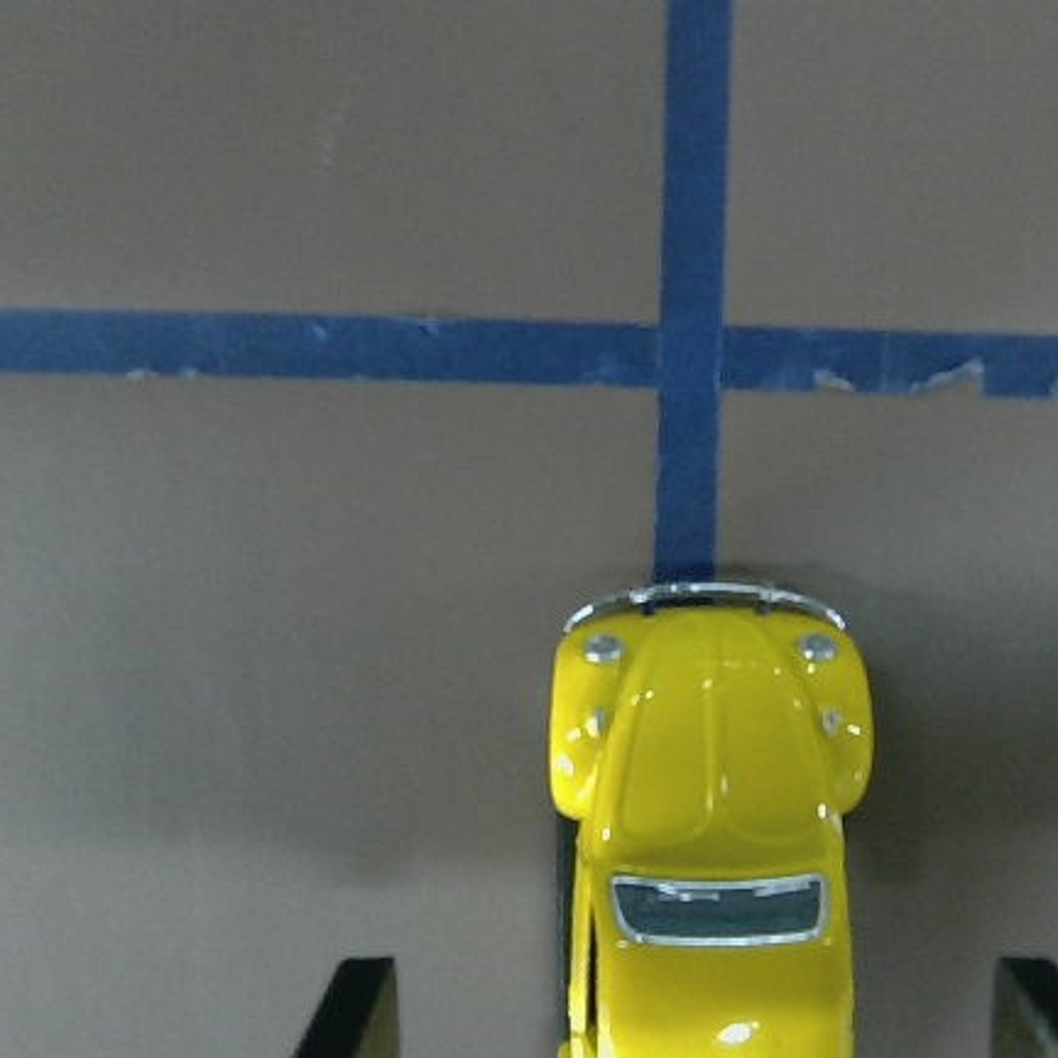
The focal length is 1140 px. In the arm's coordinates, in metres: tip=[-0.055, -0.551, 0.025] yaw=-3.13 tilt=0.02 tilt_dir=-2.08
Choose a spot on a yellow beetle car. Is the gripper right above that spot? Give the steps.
Yellow beetle car: pixel (711, 709)
Spot straight below the gripper: (690, 999)
Error right in the picture ≈ 0.004 m
Error up in the picture ≈ 0.041 m
Picture right, in the arm's axes = (cos(yaw), sin(yaw)) = (cos(-3.13), sin(-3.13)) = (-1.000, -0.012)
Picture up, in the arm's axes = (-sin(yaw), cos(yaw)) = (0.012, -1.000)
Move = error right × picture right + error up × picture up = 0.004 × (-1.000, -0.012) + 0.041 × (0.012, -1.000) = (-0.004, -0.041) m
New position = tip + move = (-0.055, -0.551) + (-0.004, -0.041) = (-0.059, -0.592) m
Length of the move = √((-0.004)² + (-0.041)²) = 0.041 m
Lined up (within 0.02 m)? 0.041 ≥ 0.02, so no
